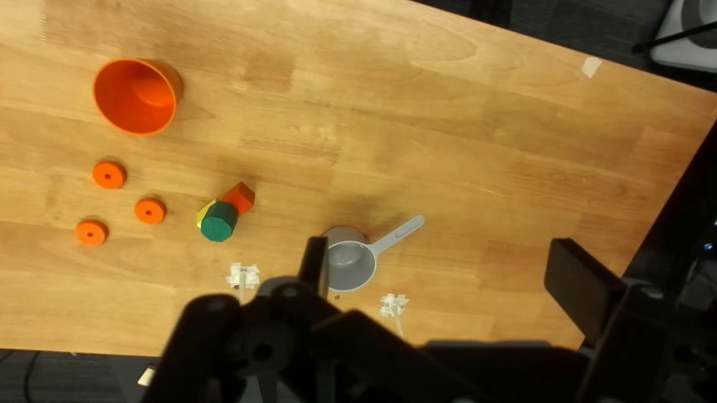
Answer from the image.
<question>To help someone find the red-orange cube near (240, 195), should I tell them to look left of the handle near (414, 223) in the image?</question>
<answer>yes</answer>
<question>If you traced a finger across the picture starting from its right side, would it hit the handle after the red-orange cube near (240, 195)?</question>
<answer>no</answer>
<question>If the wrist turned the camera toward the green faceted block near (222, 214), would it be turning right or left?</question>
<answer>left</answer>
